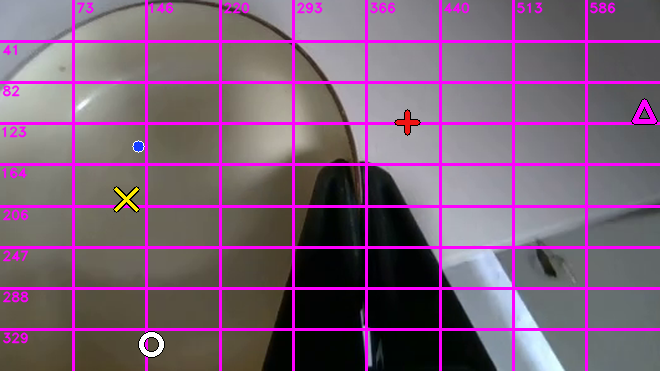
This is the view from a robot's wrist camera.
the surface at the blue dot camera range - 15.3 centimeters.
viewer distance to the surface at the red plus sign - 13.4 centimeters.
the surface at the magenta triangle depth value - 12.5 centimeters.
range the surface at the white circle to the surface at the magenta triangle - 17.7 centimeters.
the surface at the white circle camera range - 14.0 centimeters.
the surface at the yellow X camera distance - 15.2 centimeters.
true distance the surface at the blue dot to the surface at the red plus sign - 10.0 centimeters.
